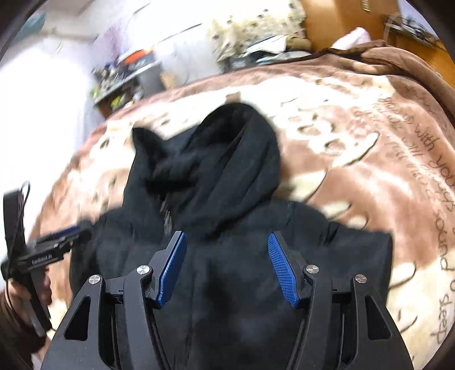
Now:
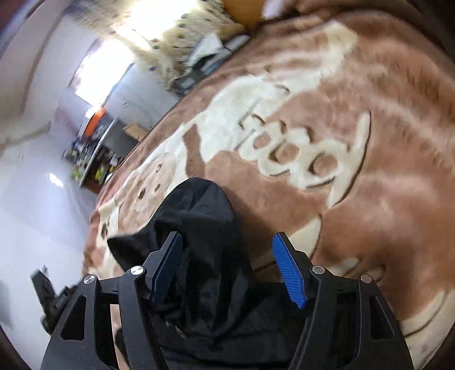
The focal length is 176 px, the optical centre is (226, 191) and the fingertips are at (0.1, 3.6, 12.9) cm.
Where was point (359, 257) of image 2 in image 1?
[350, 201]
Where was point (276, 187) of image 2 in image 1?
[297, 146]
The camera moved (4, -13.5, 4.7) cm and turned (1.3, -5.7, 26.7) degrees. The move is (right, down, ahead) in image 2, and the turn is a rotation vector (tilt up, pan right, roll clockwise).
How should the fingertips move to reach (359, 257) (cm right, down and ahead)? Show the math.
In image 1: (350, 201)
Lens distortion: too large to triangulate
Depth ≈ 14.2 cm
Right of the camera ≈ 14.8 cm
Down from the camera ≈ 7.3 cm
From the fingertips = (right, down, depth) − fingertips = (14.8, 7.3, 14.2) − (0.1, 3.6, 12.9) = (14.7, 3.7, 1.3) cm
Between the fingers? no
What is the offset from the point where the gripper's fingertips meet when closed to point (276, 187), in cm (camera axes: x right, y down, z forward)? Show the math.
In image 1: (297, 146)
Lens distortion: too large to triangulate
Depth ≈ 25.5 cm
Right of the camera ≈ 7.6 cm
Down from the camera ≈ -0.6 cm
From the fingertips = (right, down, depth) − fingertips = (7.6, -0.6, 25.5) − (0.1, 3.6, 12.9) = (7.5, -4.2, 12.6) cm
Between the fingers? no
